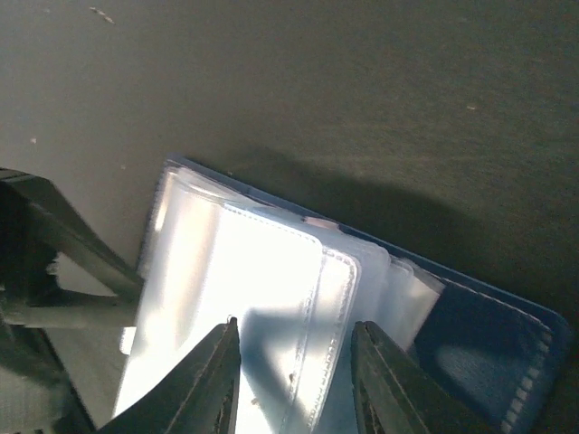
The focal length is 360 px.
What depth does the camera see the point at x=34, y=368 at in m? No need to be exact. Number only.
0.09
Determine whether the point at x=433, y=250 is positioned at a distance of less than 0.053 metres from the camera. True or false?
false
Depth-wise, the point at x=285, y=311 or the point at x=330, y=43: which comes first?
point at x=285, y=311
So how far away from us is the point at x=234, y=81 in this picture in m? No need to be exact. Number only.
0.15
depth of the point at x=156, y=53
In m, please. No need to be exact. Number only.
0.19
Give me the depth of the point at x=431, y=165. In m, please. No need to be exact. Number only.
0.10
